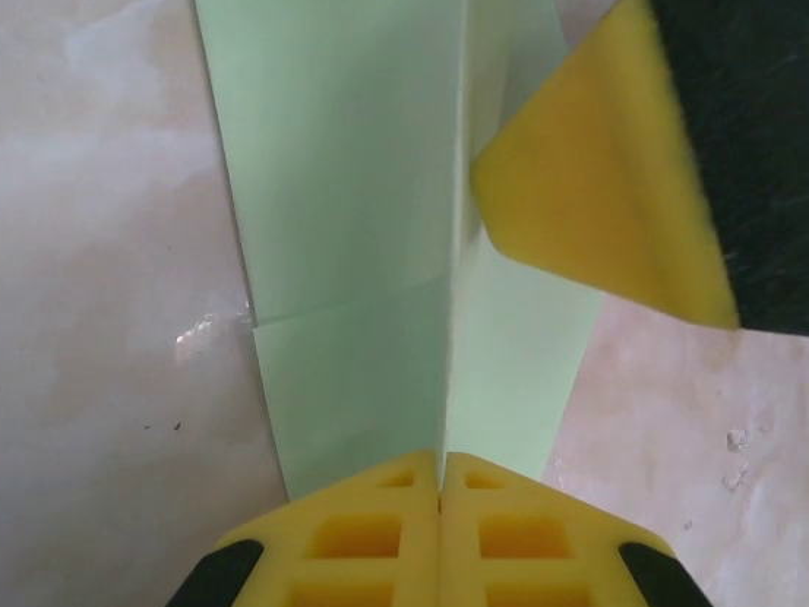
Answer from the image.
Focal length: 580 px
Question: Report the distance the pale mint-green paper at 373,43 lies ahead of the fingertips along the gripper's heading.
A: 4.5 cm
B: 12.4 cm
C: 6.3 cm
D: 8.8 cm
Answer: C: 6.3 cm

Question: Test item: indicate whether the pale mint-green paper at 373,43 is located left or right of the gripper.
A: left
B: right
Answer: A: left

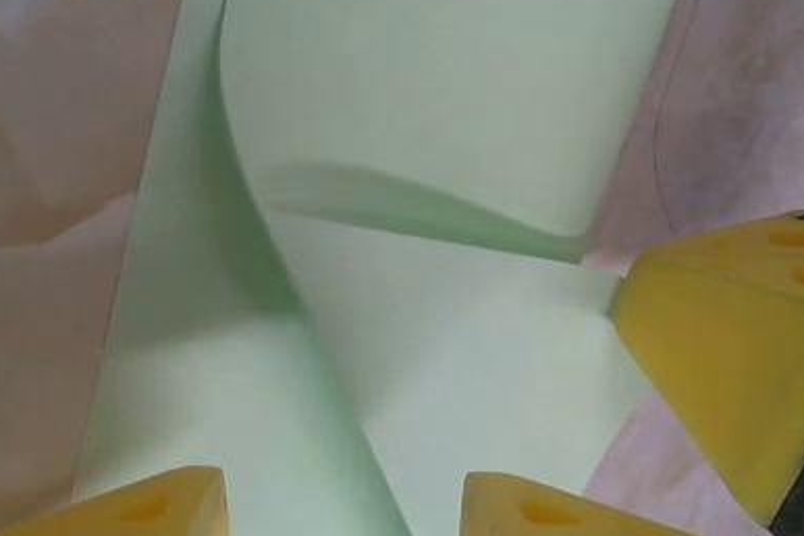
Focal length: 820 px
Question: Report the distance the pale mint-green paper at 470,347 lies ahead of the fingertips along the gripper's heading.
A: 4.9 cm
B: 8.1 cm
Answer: A: 4.9 cm

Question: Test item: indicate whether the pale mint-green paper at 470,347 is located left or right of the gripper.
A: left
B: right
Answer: B: right

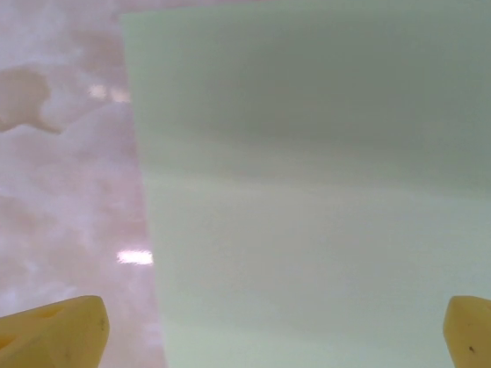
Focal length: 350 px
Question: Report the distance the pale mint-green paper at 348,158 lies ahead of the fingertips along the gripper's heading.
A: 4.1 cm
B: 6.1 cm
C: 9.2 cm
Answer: B: 6.1 cm

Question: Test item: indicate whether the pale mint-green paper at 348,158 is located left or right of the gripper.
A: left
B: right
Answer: B: right

